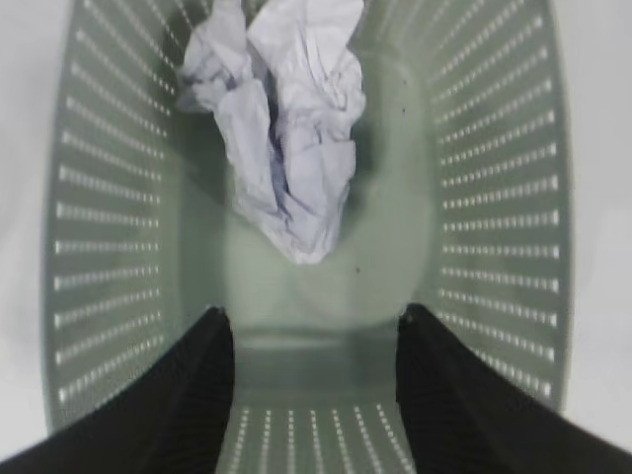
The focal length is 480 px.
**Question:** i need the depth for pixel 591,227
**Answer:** Estimated at 0.244 m.

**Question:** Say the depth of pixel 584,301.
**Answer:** I'd say 0.241 m.

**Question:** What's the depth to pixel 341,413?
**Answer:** Maybe 0.225 m.

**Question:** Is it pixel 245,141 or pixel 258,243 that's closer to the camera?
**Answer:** Pixel 245,141 is nearer the lens.

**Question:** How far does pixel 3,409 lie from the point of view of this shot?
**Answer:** It's 0.221 m away.

